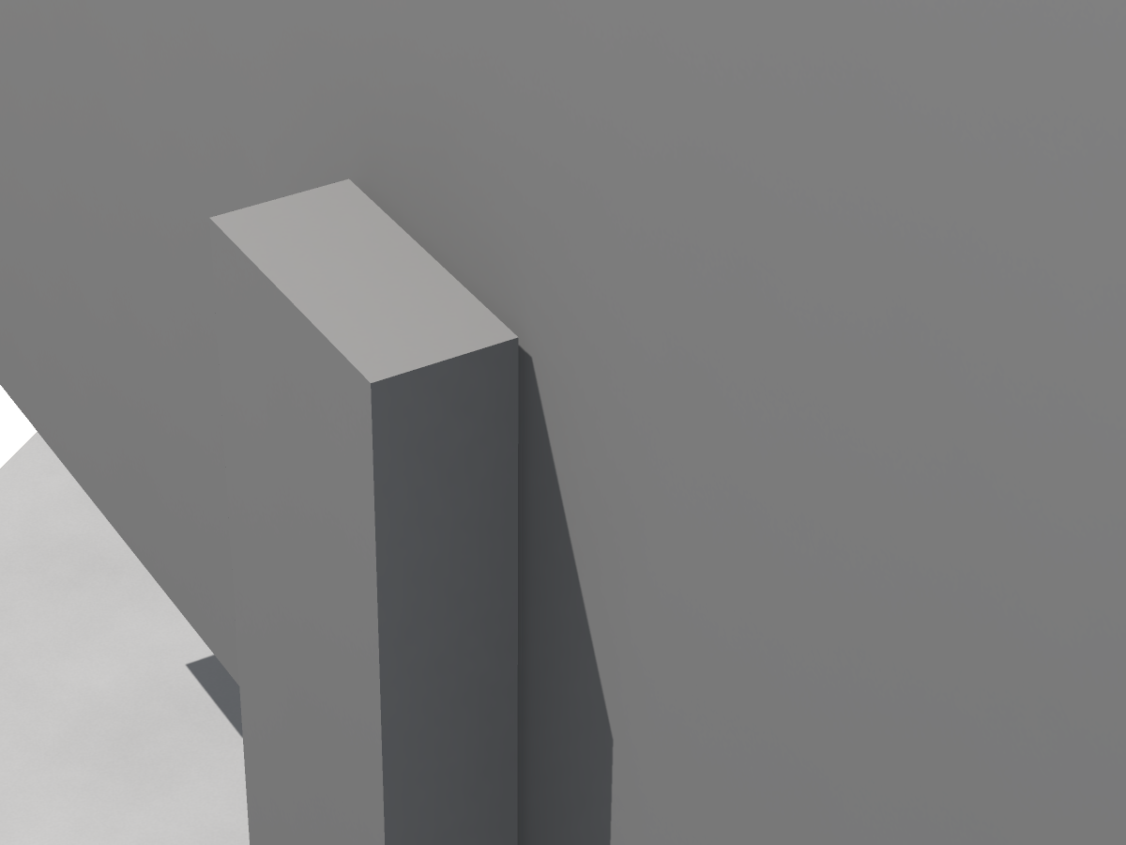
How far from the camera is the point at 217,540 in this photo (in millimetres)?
609

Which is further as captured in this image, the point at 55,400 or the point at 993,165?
the point at 55,400

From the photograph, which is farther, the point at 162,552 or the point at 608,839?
the point at 162,552

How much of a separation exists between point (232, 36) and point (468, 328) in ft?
0.31

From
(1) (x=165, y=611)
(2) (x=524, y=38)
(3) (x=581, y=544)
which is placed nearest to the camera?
(2) (x=524, y=38)

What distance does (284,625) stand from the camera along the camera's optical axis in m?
0.51

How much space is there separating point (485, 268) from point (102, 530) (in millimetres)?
444

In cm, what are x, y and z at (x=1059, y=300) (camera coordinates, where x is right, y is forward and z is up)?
(5.5, 33.6, 1.3)

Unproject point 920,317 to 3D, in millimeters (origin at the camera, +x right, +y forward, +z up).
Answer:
(42, 361, 12)

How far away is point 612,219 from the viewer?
42.2cm

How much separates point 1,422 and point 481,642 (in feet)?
6.21

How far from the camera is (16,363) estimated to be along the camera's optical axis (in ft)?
2.29

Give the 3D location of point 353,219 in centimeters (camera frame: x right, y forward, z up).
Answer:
(-3.3, 48.4, 3.2)

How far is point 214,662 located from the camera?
836mm

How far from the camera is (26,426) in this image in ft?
7.64

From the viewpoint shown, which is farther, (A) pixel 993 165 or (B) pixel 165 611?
(B) pixel 165 611

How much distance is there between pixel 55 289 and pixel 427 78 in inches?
8.44

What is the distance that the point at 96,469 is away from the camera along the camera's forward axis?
66.7cm

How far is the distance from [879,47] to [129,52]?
0.826 ft

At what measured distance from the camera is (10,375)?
0.70 meters

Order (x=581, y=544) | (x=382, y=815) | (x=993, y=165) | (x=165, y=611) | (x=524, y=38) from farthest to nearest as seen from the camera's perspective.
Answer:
(x=165, y=611) → (x=382, y=815) → (x=581, y=544) → (x=524, y=38) → (x=993, y=165)

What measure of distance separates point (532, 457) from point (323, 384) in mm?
34

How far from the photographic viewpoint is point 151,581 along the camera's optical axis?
866 millimetres
